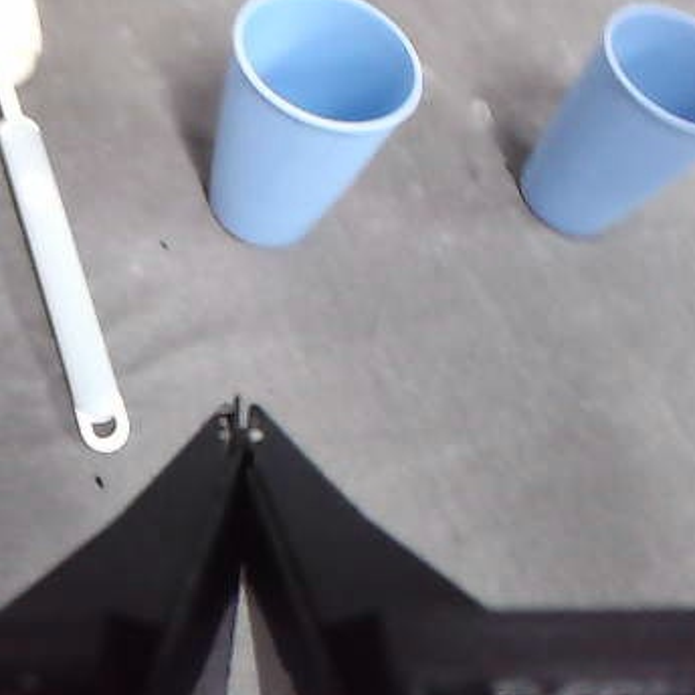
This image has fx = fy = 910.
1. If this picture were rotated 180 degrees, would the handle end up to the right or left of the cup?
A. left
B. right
B
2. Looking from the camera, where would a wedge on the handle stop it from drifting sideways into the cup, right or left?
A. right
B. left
A
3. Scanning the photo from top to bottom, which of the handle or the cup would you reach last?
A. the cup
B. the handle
B
